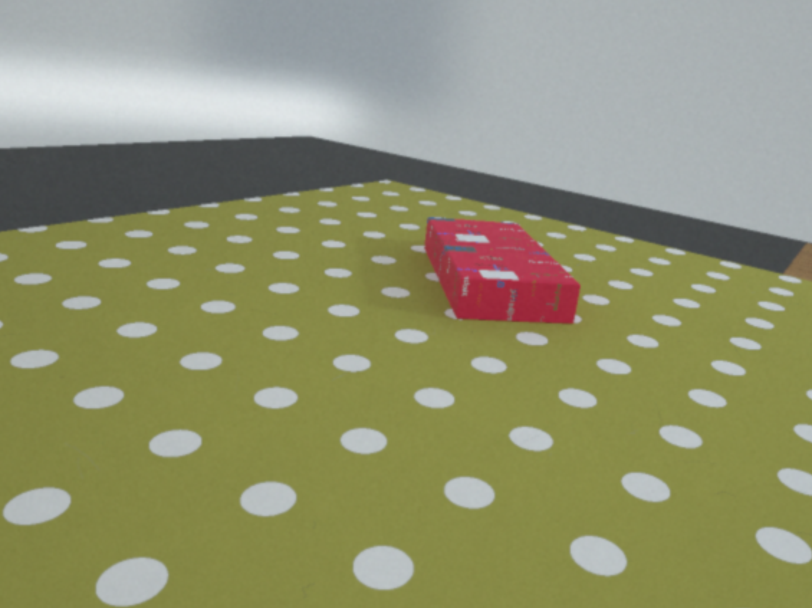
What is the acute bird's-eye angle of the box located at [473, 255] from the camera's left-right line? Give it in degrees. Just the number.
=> 84
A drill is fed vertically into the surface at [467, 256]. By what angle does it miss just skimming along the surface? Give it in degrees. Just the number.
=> 90
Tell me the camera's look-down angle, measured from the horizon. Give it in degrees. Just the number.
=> 20
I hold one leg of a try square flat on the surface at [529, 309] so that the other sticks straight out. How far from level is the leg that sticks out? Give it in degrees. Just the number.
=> 0
